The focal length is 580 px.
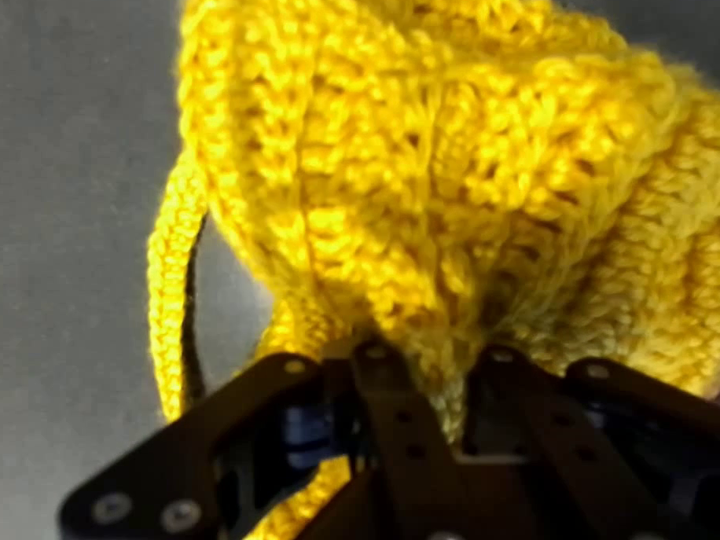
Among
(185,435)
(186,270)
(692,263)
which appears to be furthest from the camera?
(186,270)

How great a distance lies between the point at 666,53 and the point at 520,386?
3.95 inches

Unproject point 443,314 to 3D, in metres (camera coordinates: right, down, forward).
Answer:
(0.018, 0.010, 0.127)

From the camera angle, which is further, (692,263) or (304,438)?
(692,263)

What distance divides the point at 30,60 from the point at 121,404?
12.3cm

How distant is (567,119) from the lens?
0.129 m

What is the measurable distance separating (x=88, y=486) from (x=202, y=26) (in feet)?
0.307

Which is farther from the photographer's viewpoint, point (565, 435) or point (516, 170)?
point (516, 170)

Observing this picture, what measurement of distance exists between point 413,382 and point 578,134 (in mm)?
65

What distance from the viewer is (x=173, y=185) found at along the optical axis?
17.7 centimetres

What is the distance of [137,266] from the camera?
7.52 inches

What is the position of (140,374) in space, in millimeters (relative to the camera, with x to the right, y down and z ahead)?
(-79, 38, 202)

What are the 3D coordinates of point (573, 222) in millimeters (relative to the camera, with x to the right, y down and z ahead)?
(47, -11, 134)

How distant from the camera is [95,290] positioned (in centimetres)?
19.6

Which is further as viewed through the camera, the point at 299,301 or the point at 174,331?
the point at 174,331

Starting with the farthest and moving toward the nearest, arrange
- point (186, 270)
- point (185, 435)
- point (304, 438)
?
1. point (186, 270)
2. point (304, 438)
3. point (185, 435)

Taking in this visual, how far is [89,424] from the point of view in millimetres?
211

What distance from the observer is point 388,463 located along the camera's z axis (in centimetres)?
8.7

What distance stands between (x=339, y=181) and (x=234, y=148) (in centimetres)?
2.4

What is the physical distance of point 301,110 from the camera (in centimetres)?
12.3

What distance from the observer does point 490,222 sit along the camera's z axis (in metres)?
0.133

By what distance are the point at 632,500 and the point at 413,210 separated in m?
0.069

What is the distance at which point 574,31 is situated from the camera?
139 mm
